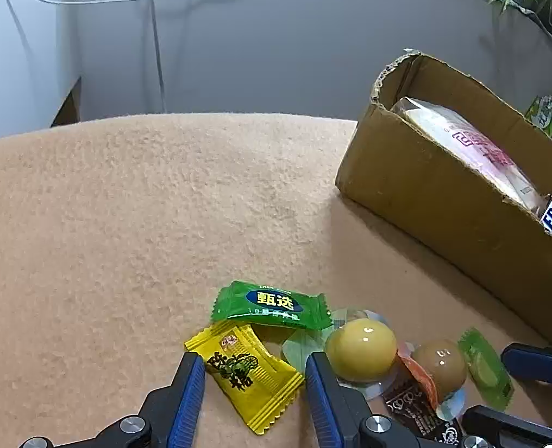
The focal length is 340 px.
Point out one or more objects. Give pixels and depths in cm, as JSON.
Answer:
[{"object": "dark packet", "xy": [418, 409], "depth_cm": 11.3}, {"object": "yellow candy", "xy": [248, 376], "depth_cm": 11.1}, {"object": "yellow jelly cup", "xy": [362, 349], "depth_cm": 11.7}, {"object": "green candy", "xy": [270, 303], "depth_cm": 12.9}, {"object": "brown jelly cup", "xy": [440, 365], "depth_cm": 11.1}]

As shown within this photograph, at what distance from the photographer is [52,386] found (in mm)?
96

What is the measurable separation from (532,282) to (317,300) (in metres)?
0.12

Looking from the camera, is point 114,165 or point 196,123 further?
point 196,123

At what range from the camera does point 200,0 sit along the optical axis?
0.47 m

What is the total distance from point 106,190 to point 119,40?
1.616ft

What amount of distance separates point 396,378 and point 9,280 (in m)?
0.18

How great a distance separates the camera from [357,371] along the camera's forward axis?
0.382 ft

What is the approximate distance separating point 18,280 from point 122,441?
0.10m

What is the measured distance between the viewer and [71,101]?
0.54 m

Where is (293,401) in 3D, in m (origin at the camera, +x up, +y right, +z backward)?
(-0.067, 0.007, -0.113)

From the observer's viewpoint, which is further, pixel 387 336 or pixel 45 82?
pixel 45 82

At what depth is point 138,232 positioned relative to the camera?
0.15 metres

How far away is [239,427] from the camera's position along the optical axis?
103 mm

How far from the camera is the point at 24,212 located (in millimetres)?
145

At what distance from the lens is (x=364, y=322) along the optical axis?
12.5cm

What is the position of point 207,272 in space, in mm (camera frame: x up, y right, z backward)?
(-21, -30, -143)
